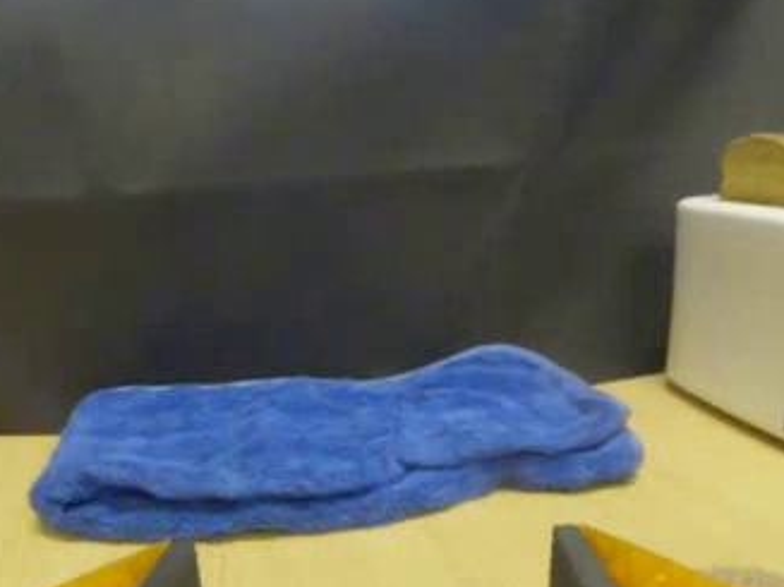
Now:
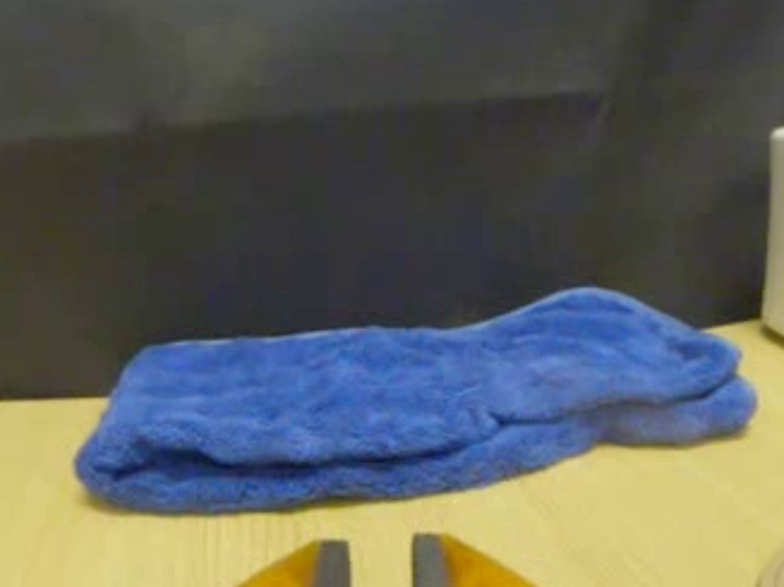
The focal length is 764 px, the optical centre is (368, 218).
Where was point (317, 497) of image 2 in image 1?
[241, 530]
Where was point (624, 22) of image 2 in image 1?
[543, 96]
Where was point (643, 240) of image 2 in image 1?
[561, 298]
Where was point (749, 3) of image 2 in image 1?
[666, 75]
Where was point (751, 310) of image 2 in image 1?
[657, 365]
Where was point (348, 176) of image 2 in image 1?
[280, 238]
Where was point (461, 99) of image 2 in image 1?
[385, 169]
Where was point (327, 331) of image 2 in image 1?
[258, 379]
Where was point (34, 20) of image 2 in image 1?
out of view
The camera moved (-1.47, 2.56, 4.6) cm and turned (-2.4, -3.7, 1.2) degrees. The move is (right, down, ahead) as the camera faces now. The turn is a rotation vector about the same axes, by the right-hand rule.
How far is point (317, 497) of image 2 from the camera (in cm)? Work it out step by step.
In image 1: (241, 530)
Lens distortion: too large to triangulate
Depth ≈ 32.0 cm
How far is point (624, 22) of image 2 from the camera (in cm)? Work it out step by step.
In image 1: (543, 96)
Lens distortion: too large to triangulate
Depth ≈ 50.1 cm
